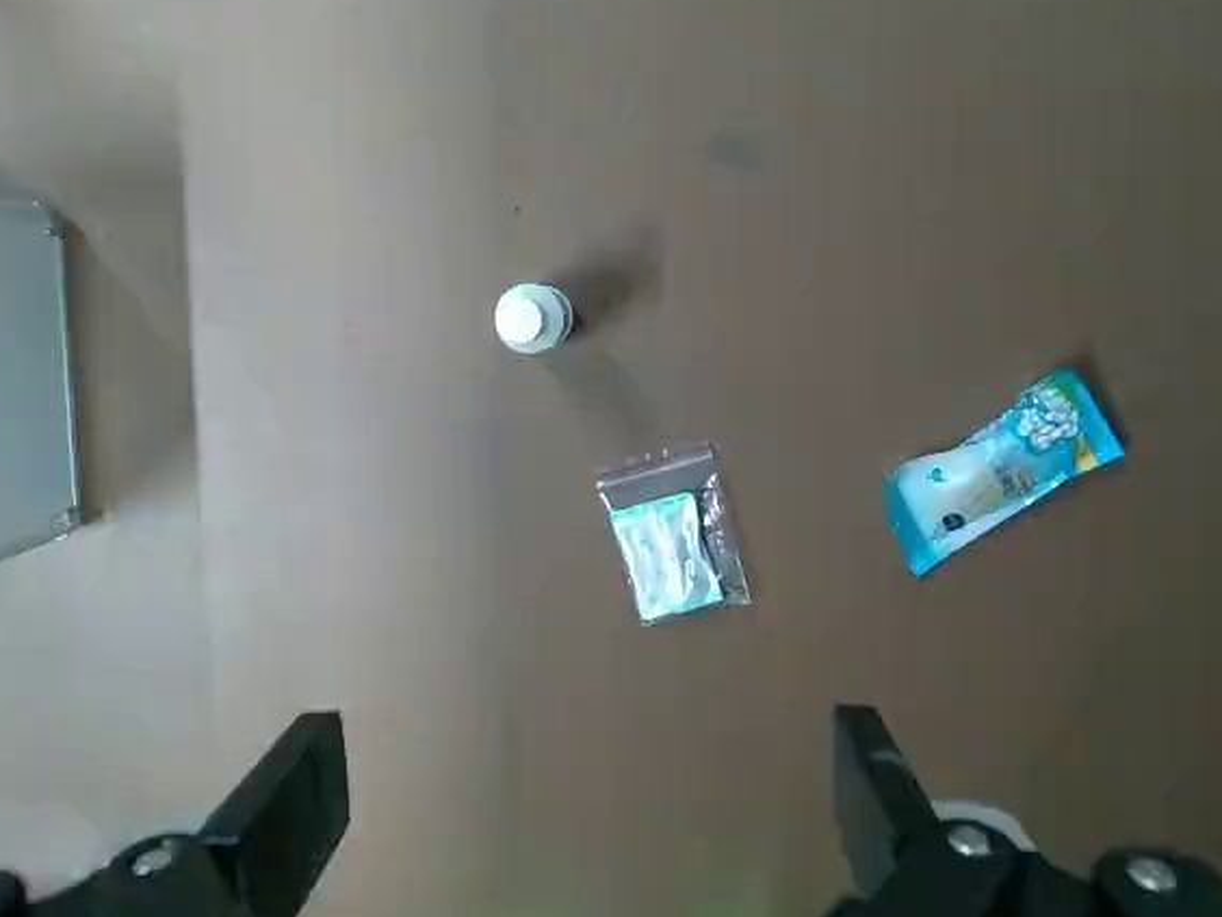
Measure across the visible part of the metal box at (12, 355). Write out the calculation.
Physical span ≈ 24.5 cm
Opposite edges: (12, 553), (13, 200)
Span in pixels = √((13 − 12)² + (553 − 200)²) = 353 px
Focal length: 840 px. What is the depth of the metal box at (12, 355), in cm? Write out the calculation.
Distance from the camera = focal length × physical span / span in pixels = 840 × 24.5 / 353 = 58.3 cm
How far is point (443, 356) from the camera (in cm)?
62.6
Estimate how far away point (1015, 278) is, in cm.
60.2
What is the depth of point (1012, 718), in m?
0.651
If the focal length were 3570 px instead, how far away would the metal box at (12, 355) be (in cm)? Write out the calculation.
Distance from the camera = focal length × physical span / span in pixels = 3570 × 24.5 / 353 = 247.8 cm
